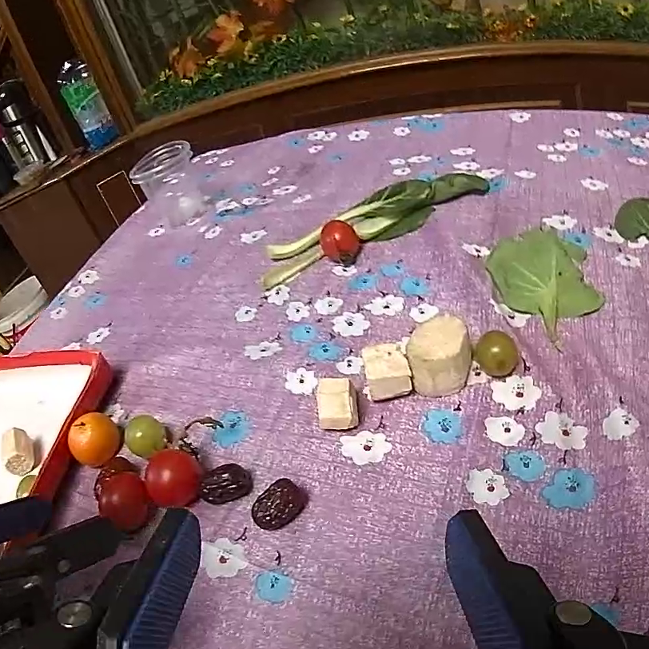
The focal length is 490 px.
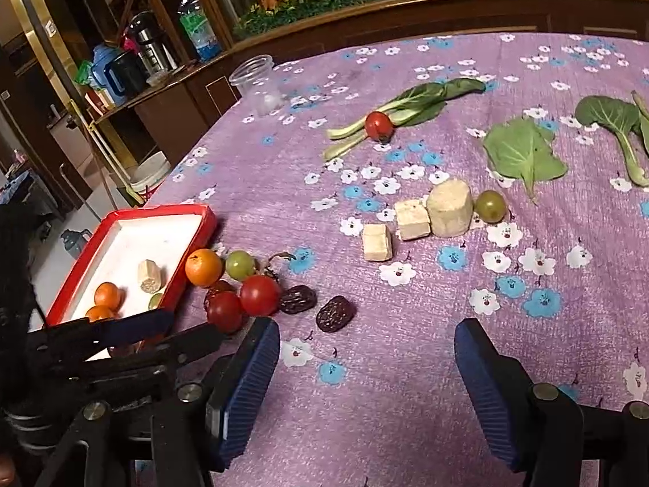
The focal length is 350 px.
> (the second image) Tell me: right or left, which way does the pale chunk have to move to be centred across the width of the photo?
left
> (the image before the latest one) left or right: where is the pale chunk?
right
